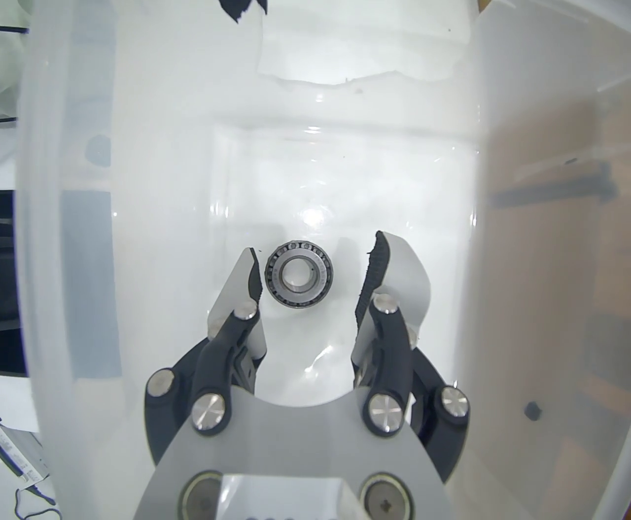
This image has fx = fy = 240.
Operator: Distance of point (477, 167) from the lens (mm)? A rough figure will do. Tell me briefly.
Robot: 144 mm, roughly.
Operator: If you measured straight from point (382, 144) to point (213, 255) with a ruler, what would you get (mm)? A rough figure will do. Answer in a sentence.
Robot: I'd say 121 mm.
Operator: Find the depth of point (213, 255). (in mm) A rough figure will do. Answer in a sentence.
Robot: The depth is 139 mm.
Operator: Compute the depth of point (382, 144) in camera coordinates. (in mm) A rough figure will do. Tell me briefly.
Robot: Roughly 140 mm from the viewpoint.
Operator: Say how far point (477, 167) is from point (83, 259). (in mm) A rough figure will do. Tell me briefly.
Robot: Around 247 mm, point to point.
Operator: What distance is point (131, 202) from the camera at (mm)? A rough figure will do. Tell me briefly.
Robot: Maybe 132 mm.
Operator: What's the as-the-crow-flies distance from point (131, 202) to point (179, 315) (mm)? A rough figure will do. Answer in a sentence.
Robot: It's about 72 mm.
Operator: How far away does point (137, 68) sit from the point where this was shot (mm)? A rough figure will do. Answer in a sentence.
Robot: I'd estimate 127 mm.
